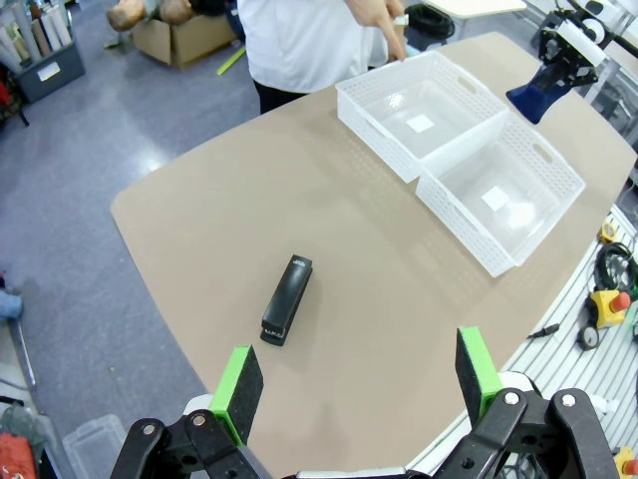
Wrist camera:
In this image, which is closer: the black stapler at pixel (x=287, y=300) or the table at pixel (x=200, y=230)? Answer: the black stapler
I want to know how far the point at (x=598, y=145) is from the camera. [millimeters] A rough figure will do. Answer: 732 mm
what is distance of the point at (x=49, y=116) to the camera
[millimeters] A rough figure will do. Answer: 1885 mm
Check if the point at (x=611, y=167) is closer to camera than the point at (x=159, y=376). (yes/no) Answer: yes
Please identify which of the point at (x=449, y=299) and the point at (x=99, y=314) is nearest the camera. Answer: the point at (x=449, y=299)
